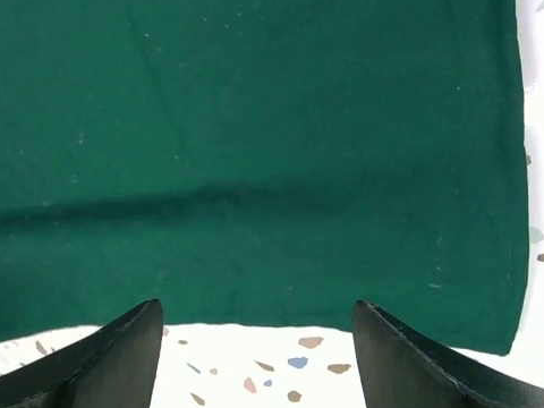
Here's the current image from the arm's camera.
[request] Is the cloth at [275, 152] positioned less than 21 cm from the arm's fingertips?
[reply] yes
